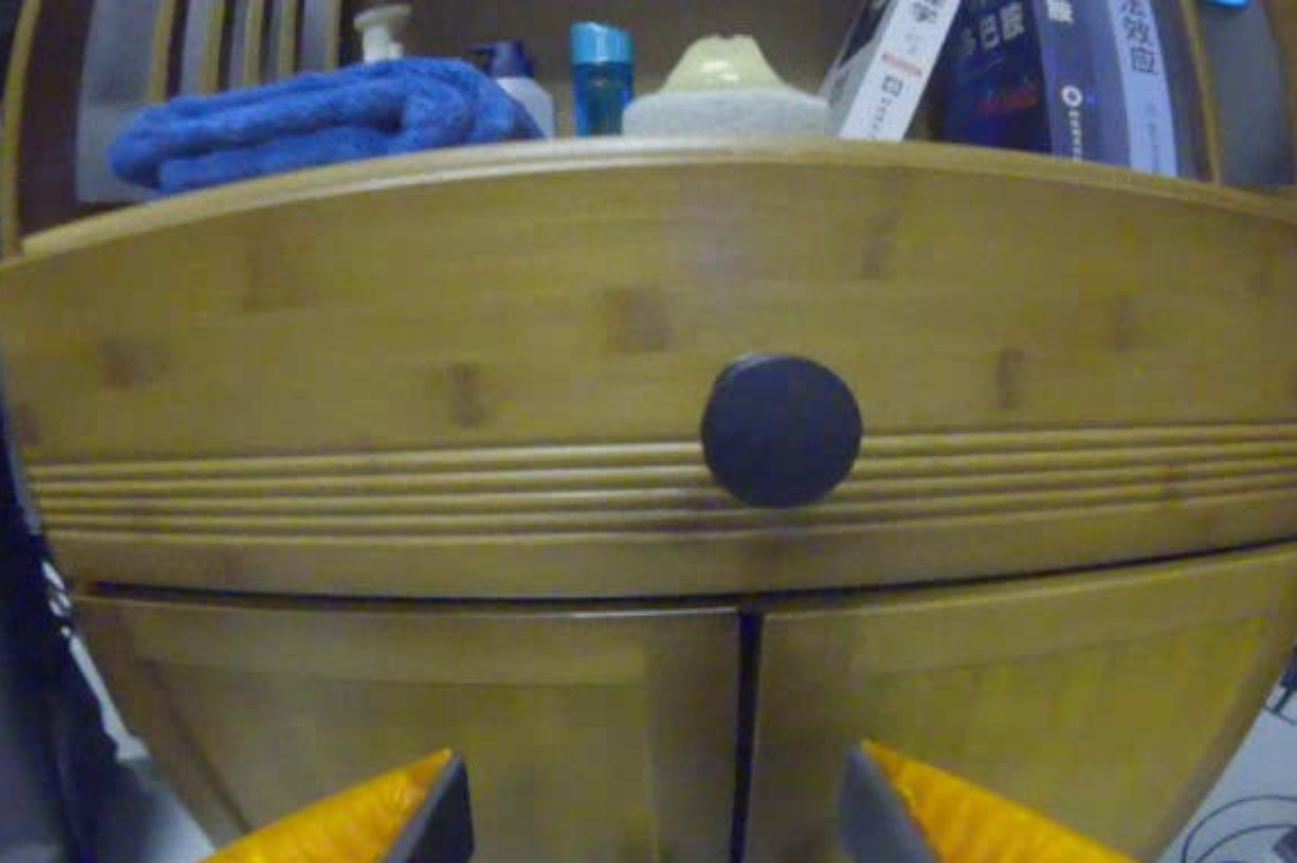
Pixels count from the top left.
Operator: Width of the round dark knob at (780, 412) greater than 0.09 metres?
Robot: No.
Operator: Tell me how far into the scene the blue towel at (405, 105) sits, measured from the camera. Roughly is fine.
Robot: Roughly 24 centimetres.
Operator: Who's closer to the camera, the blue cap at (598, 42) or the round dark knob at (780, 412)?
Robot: The round dark knob.
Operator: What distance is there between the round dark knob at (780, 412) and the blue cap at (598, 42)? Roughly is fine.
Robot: Roughly 39 centimetres.
